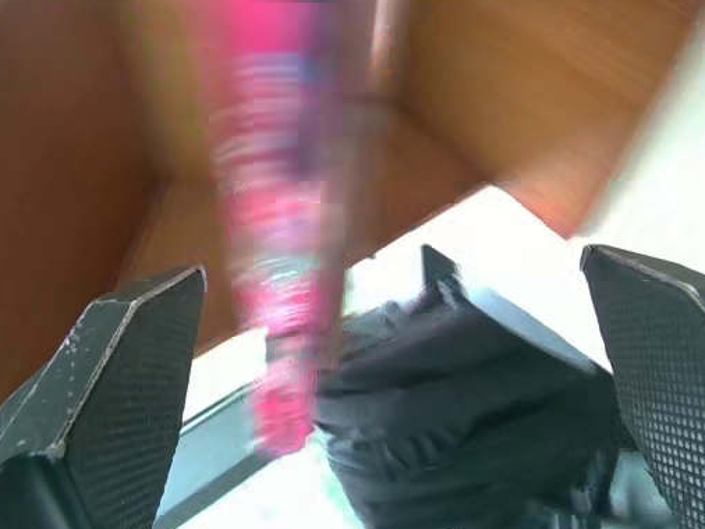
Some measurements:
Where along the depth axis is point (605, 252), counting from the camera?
It's about 10 centimetres away.
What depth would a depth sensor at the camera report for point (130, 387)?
Somewhere near 7 centimetres.
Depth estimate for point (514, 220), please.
About 37 centimetres from the camera.
